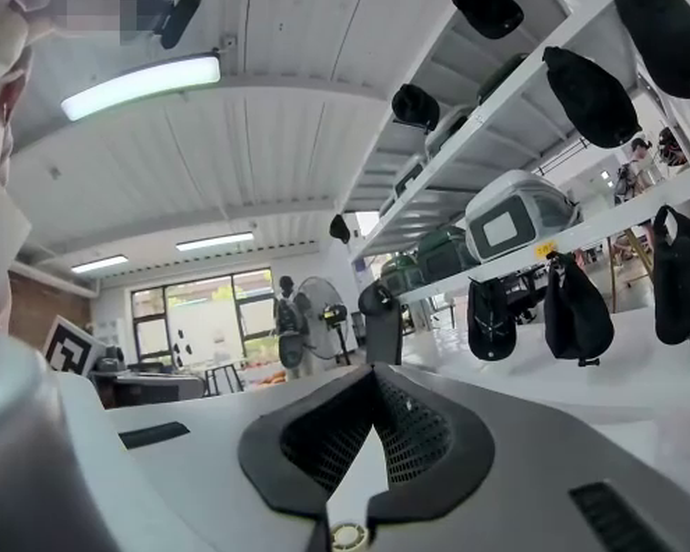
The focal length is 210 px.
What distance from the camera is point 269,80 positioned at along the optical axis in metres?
1.238

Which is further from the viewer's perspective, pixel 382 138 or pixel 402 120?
pixel 382 138

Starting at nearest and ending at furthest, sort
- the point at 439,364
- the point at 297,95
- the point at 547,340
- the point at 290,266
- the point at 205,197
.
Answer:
the point at 547,340
the point at 439,364
the point at 297,95
the point at 205,197
the point at 290,266

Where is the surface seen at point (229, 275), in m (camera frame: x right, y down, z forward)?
(-2.506, 0.005, 4.339)

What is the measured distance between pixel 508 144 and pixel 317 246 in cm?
438.7

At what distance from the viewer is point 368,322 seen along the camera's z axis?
4.183 ft

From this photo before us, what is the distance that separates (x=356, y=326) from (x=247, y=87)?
13.554 ft

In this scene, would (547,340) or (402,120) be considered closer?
(547,340)

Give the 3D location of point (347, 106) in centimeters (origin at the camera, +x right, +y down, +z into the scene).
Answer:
(-1.3, -169.8, 175.4)

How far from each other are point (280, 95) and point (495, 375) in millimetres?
2188

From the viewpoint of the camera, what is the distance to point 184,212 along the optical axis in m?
2.640

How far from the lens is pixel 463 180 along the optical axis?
827 millimetres

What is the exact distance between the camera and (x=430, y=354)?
111.7cm

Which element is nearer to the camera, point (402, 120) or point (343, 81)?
point (402, 120)

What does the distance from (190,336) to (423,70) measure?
5.351 metres

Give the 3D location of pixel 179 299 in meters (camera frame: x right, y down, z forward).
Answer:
(-3.599, 0.531, 4.027)

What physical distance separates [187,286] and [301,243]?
2.709 m

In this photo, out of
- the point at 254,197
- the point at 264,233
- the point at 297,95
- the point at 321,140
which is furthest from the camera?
the point at 264,233

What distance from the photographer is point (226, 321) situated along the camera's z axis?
4.157 meters

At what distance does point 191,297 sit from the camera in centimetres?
409.4

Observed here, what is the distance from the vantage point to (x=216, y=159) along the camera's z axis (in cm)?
199.2

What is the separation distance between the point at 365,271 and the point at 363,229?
3.778 feet

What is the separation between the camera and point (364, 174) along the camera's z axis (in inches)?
51.43
